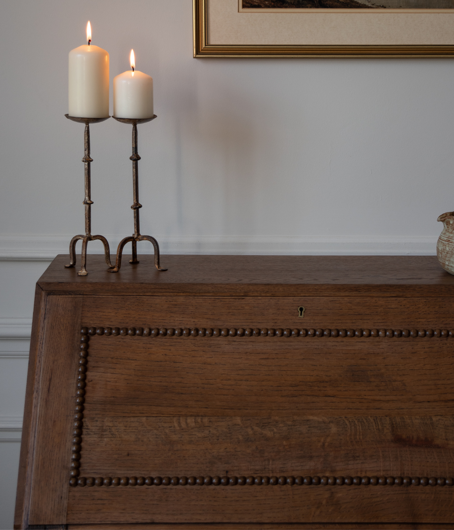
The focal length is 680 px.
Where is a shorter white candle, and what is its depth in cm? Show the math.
Position in the image: (133, 94)
Endpoints: (132, 50), (133, 117)
Apparent span = √((133 - 132)² + (117 - 50)²) = 67 px
Actual span ≈ 10.6 cm
Distance from the camera = focal length · actual span / apparent span = 680 · 10.6 / 67 = 107.6 cm
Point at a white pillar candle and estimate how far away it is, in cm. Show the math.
Position in the image: (89, 80)
Endpoints: (89, 21), (89, 116)
Apparent span = 116 - 21 = 95 px
Actual span ≈ 14.4 cm
Distance from the camera = focal length · actual span / apparent span = 680 · 14.4 / 95 = 103.1 cm
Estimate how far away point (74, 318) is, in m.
1.016
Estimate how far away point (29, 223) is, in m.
1.295
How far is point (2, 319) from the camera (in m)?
1.310
